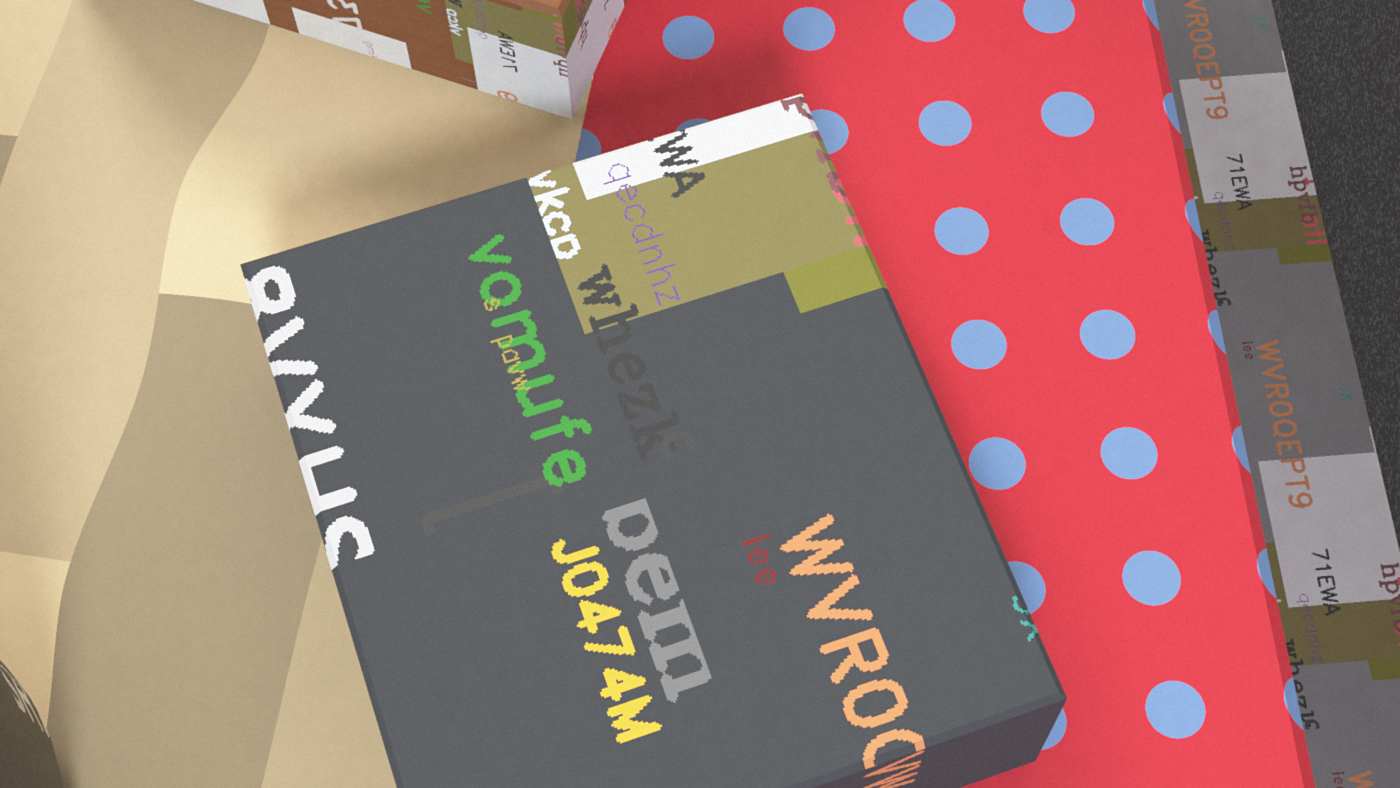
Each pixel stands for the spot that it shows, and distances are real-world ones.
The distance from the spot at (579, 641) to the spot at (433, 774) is 0.021 meters.
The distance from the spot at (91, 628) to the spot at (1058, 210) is 0.136 meters.
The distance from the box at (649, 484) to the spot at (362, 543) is 0.033 meters.
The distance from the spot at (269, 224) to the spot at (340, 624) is 0.058 meters.
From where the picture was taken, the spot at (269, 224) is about 0.293 meters away.
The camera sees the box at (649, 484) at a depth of 0.248 meters.
